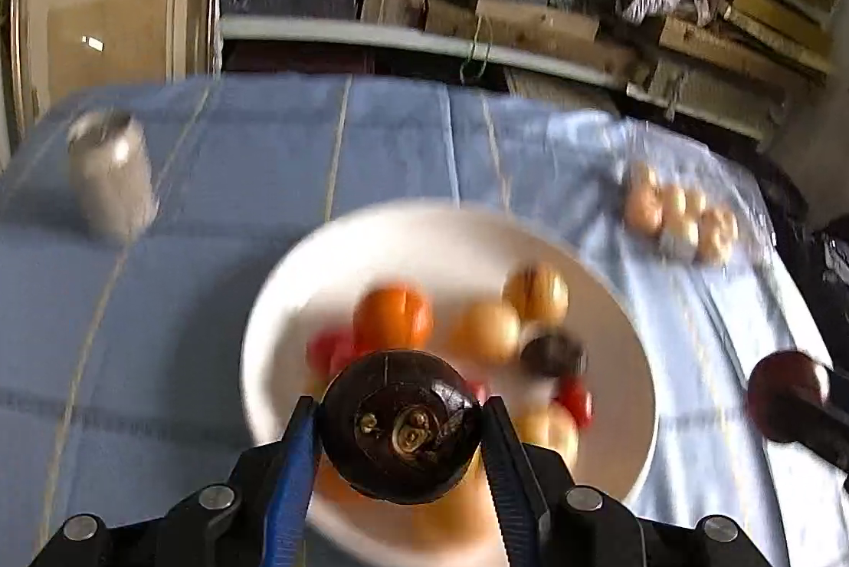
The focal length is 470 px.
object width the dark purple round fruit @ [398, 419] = 40 mm
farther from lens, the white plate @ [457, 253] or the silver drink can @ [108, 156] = the white plate
